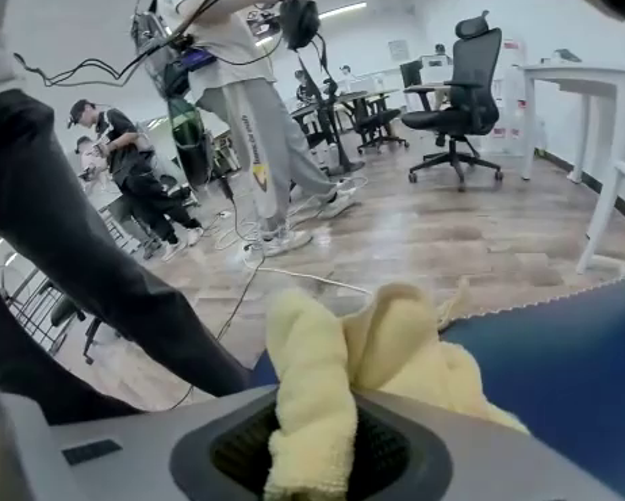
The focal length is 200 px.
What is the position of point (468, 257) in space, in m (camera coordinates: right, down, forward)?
(0.588, 0.011, 0.656)

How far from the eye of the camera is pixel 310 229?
3.989 feet

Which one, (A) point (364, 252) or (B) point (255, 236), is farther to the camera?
(B) point (255, 236)

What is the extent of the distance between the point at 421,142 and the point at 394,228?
194.8 cm

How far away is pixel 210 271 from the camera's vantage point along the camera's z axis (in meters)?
1.234

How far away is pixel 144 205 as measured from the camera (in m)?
1.476

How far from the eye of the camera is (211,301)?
97.2 cm

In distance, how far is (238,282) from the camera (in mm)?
1020

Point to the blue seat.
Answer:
[602, 377]

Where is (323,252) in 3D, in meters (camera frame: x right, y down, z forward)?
(0.055, 0.009, 0.975)

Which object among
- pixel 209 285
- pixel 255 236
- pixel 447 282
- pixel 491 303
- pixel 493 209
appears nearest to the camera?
pixel 491 303

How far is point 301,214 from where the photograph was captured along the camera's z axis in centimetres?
144.4

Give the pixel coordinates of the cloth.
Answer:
(311,402)

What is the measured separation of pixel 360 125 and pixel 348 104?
0.867ft

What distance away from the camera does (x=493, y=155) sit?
1.449 meters

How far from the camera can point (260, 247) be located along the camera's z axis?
4.047ft

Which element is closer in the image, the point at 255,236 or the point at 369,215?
the point at 369,215

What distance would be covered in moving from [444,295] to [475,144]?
200.1cm

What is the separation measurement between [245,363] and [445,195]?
1.320 meters
